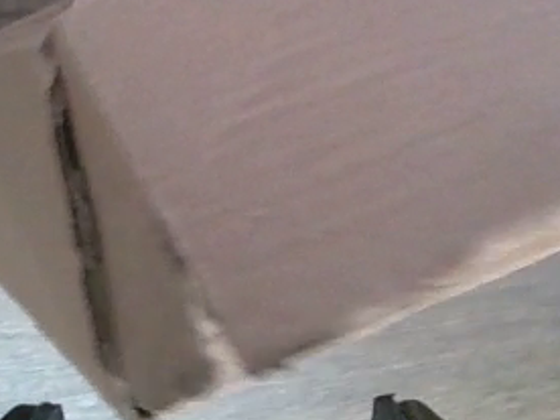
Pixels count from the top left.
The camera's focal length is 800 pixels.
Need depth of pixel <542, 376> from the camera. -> 43.1 cm
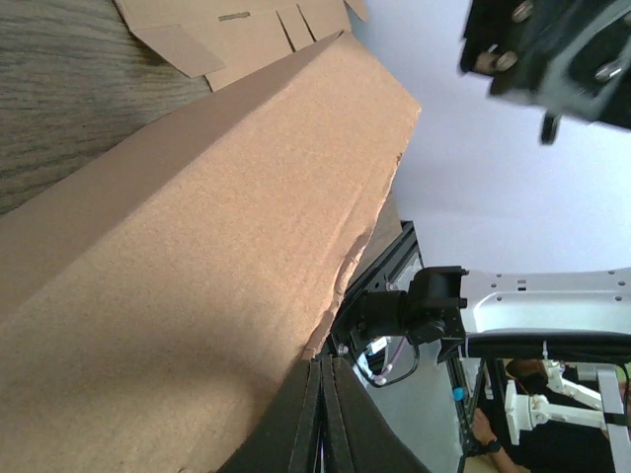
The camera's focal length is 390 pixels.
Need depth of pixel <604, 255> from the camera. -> 66.2 cm
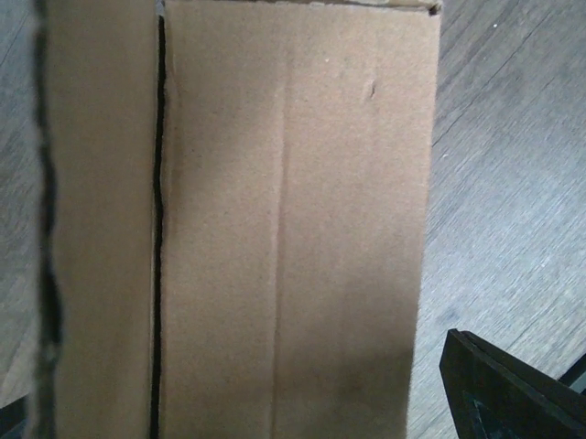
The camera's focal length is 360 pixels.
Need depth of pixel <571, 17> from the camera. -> 23.3 cm
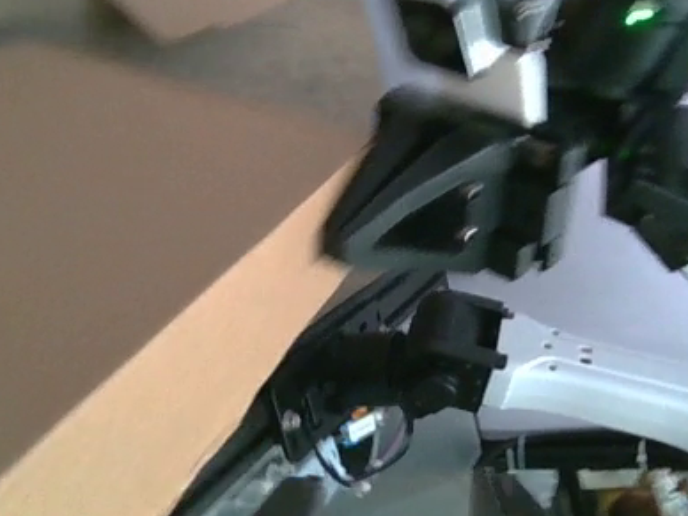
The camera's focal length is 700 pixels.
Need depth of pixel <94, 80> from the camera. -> 31.8 cm
